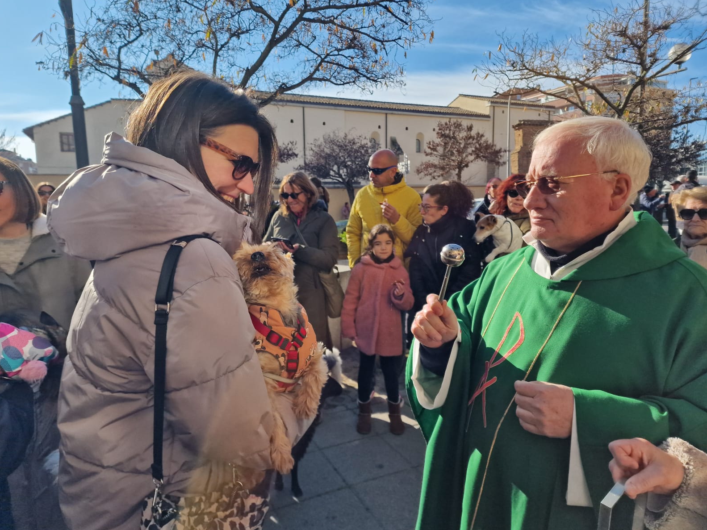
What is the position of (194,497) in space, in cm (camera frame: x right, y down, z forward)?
(-47, 69, 130)

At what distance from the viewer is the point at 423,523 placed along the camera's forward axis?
1.85 meters

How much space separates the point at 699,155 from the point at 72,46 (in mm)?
27122

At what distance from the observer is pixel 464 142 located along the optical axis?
33.5 meters

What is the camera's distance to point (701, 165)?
28.7 m

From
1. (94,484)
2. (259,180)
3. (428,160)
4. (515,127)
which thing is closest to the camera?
(94,484)

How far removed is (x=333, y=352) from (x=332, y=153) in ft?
102

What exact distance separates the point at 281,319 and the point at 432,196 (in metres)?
2.79

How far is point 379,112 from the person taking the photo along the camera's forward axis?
43.3m

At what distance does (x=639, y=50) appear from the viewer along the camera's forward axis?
8755 millimetres

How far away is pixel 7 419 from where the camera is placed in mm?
1893

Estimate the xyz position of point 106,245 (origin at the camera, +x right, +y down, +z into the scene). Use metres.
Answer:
(-0.66, -0.05, 1.18)

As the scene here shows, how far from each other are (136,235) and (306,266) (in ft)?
9.52

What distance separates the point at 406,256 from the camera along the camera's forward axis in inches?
178

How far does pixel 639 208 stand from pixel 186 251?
452 inches

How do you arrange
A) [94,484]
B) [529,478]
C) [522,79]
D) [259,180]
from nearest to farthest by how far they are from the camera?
[94,484]
[529,478]
[259,180]
[522,79]

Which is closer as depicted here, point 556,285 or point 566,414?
point 566,414

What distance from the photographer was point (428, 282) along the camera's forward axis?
4.20 meters

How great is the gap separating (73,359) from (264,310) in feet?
2.19

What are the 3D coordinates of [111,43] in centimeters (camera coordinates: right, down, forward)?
(-376, -345, 681)

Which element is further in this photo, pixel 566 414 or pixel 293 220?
pixel 293 220

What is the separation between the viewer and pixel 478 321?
1.93 metres

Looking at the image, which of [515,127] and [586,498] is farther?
[515,127]
